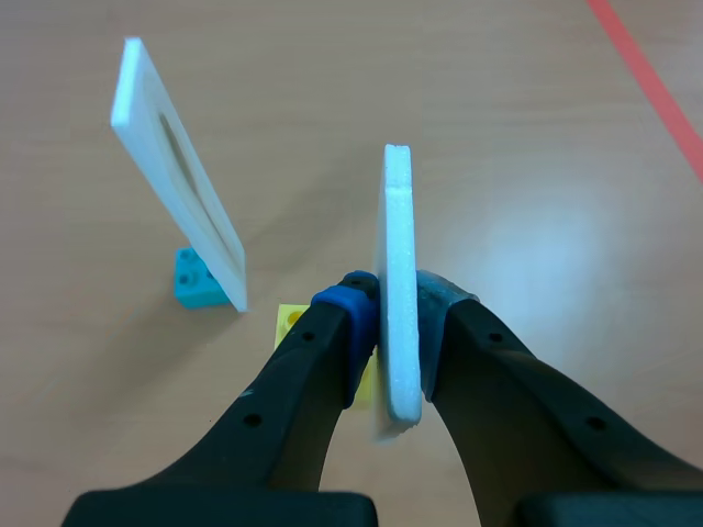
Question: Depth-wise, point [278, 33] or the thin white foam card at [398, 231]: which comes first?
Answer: the thin white foam card at [398, 231]

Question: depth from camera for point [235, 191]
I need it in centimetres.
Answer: about 29.3 cm

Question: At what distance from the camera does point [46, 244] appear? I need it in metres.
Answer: about 0.280 m

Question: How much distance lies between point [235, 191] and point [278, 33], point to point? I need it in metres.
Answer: about 0.167 m

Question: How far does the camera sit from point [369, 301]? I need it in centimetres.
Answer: about 11.4 cm

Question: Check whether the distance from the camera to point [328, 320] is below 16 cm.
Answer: yes

